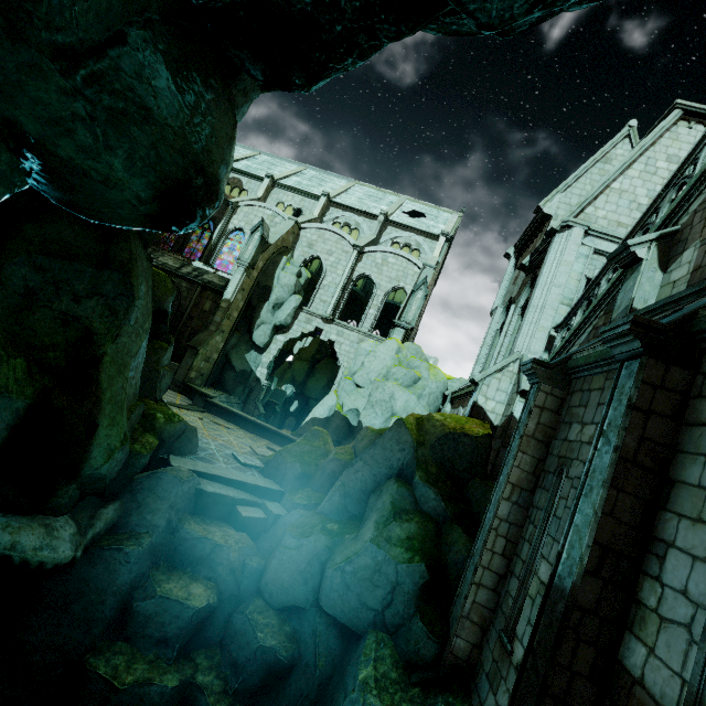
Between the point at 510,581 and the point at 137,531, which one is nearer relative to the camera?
the point at 510,581

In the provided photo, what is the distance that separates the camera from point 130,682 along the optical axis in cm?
670

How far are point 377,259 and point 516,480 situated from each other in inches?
939

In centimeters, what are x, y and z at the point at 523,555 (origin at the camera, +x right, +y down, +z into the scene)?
(312, 371, 647)

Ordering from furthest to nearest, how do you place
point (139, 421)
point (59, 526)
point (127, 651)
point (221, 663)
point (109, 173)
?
point (139, 421)
point (221, 663)
point (127, 651)
point (59, 526)
point (109, 173)

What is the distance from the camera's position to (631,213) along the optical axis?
516 inches

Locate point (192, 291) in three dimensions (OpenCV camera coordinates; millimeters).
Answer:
(-11389, -4344, 25047)

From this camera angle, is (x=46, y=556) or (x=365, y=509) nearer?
(x=46, y=556)

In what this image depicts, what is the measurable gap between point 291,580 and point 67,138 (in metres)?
9.42

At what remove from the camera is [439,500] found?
875cm

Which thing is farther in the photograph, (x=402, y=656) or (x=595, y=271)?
(x=595, y=271)

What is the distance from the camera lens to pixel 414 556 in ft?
24.9

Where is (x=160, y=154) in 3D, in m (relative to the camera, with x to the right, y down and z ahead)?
(-3.09, -3.18, 5.67)

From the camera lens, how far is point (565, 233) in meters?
13.0

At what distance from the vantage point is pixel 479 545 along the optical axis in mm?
7164

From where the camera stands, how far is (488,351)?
1877 centimetres

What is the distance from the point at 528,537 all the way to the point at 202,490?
7891 mm

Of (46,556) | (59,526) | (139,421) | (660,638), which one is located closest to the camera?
(660,638)

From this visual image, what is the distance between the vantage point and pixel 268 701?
24.1 feet

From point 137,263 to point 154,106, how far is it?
159 inches

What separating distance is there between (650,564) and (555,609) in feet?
3.79

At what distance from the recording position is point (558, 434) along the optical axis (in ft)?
22.9

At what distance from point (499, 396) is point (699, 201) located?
7.12 m
